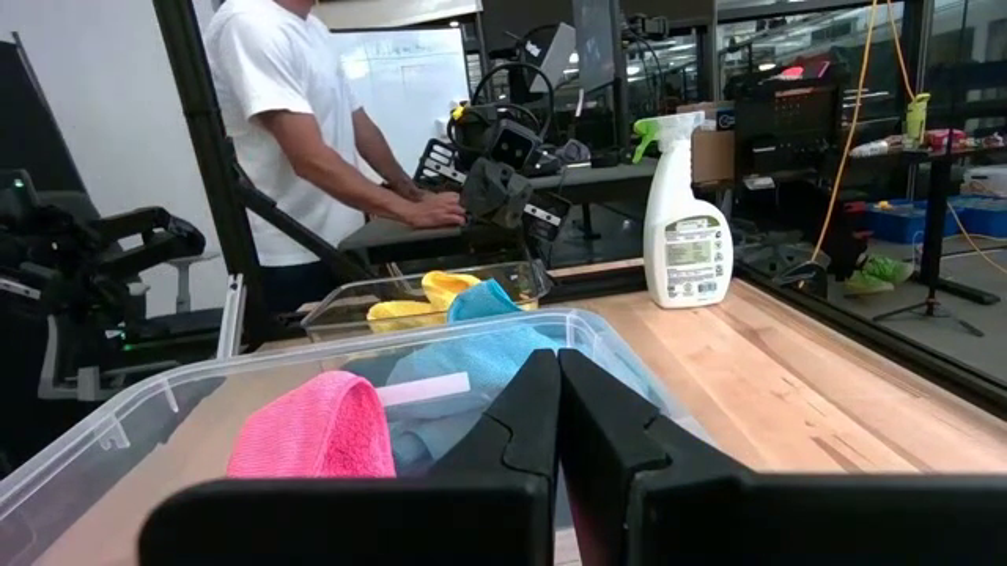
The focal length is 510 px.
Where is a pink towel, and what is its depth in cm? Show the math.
Position in the image: (312, 434)
Edge pixels: (244, 424), (386, 424)
Span in the image = 386 − 244 = 142 px
Real span ≈ 7.0 cm
Distance = focal length × real span / span in the image = 510 × 7.0 / 142 = 25.1 cm
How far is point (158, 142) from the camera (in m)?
2.742
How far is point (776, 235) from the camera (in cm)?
299.6
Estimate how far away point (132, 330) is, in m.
0.787
